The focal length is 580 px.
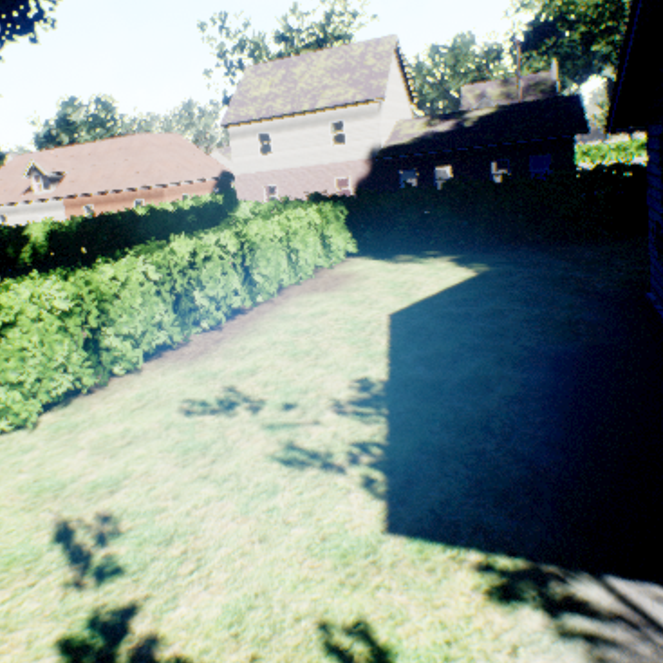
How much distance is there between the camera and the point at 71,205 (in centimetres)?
4319

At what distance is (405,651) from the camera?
16.2ft

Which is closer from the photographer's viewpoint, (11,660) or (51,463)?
(11,660)

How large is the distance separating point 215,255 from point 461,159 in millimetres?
23791

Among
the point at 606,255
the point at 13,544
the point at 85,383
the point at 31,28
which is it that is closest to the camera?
the point at 13,544

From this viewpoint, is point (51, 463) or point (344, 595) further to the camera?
point (51, 463)

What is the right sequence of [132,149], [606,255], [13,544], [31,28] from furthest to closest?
1. [132,149]
2. [606,255]
3. [31,28]
4. [13,544]

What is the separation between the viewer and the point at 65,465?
7867 mm

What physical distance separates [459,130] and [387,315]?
24.2m

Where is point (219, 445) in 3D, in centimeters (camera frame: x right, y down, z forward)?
(-159, 154, 820)

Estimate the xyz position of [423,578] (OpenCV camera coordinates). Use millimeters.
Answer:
(739, 2102, 5657)

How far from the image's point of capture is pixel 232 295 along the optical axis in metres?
14.2

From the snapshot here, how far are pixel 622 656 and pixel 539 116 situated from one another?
33.5m

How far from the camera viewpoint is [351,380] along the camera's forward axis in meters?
10.2

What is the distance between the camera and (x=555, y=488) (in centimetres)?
692

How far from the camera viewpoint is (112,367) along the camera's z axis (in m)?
11.0

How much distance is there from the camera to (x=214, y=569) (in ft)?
19.0

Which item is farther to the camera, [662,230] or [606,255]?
[606,255]

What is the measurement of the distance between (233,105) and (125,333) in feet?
103

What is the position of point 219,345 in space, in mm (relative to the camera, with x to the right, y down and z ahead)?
(-2488, 277, 12617)

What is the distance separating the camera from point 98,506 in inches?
271

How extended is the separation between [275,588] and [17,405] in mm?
5500

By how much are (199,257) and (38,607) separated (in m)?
8.79
